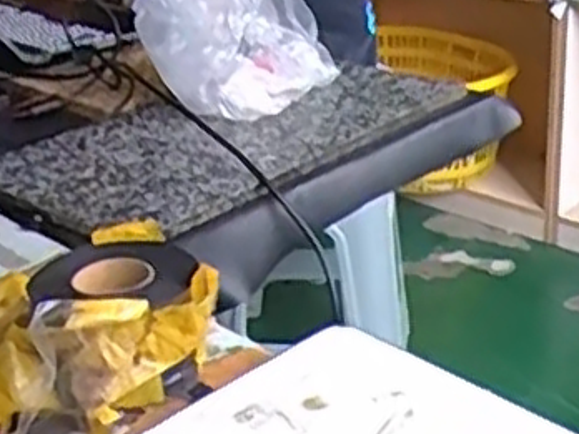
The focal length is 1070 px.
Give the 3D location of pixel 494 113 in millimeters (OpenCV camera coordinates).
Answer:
(231, -116, 1201)

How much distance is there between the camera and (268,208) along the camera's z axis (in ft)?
3.36

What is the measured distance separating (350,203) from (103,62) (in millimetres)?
411

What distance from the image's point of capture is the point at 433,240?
2.57 m

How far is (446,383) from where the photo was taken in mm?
695

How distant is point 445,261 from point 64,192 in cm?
156.6

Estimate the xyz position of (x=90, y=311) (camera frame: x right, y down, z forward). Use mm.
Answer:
(-124, 59, 670)

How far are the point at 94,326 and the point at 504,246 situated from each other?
1.98m

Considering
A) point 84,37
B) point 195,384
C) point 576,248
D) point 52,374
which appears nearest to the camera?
point 52,374

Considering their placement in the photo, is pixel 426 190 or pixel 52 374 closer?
pixel 52 374

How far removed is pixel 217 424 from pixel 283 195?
0.40m

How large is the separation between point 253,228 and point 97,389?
13.77 inches

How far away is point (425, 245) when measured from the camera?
8.412 feet

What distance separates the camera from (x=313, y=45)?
4.010ft

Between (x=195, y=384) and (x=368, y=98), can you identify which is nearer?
(x=195, y=384)

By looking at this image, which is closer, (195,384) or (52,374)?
(52,374)

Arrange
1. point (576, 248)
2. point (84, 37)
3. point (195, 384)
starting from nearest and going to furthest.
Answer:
point (195, 384)
point (84, 37)
point (576, 248)

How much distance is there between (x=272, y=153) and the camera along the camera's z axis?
3.513ft

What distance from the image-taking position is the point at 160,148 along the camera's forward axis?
1.10 m

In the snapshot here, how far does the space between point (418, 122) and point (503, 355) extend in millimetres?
1262

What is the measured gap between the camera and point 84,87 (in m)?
1.31

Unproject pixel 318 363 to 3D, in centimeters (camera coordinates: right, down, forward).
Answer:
(1.9, 9.6, 70.8)

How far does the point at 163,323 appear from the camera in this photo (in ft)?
2.30
